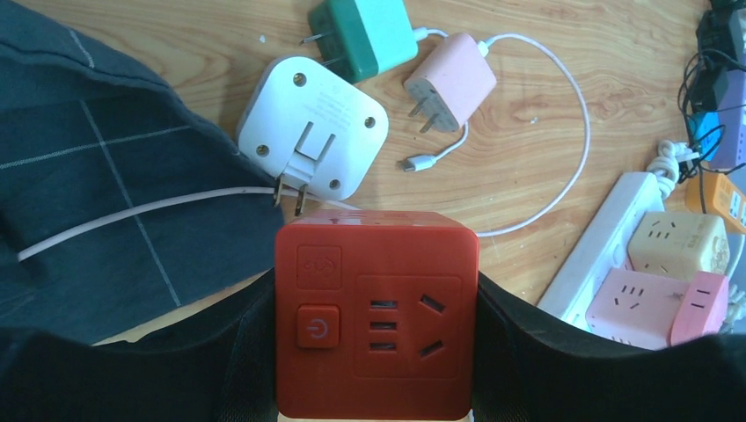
Operator: For the white power strip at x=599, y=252 to reach the red plug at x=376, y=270, which depth direction relative to the camera is needed: farther or closer?
[A] closer
[B] farther
Robot: [A]
Operator: Which direction, right or left, gets the red plug over to the white power strip?
[A] right
[B] left
Robot: [A]
